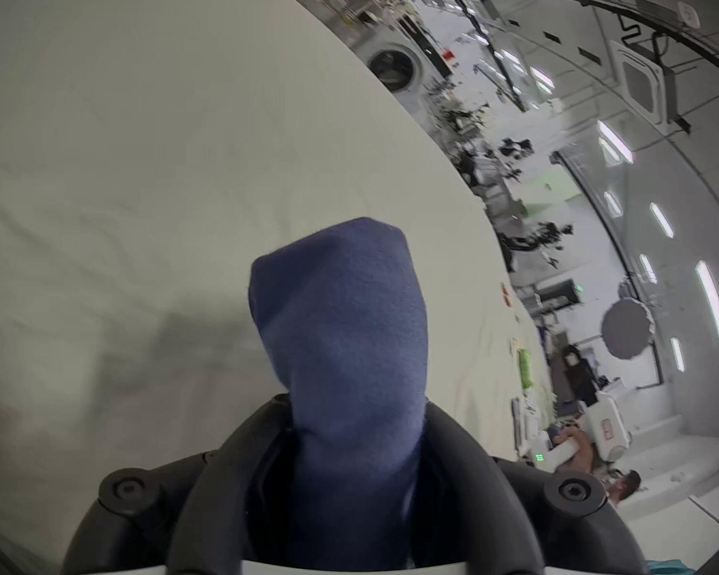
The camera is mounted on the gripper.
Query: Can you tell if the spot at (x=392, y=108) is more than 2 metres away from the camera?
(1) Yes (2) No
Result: 2
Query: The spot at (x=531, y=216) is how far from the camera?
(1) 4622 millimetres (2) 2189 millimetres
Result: 1
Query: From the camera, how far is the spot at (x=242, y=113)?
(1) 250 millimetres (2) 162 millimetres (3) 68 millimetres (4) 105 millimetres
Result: 1
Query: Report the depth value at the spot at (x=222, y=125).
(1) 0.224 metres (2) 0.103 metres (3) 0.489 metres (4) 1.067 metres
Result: 1
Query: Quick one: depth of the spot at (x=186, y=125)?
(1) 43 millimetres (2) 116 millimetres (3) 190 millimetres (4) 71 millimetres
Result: 3
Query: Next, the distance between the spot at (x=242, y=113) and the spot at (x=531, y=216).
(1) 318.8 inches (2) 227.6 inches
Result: 2
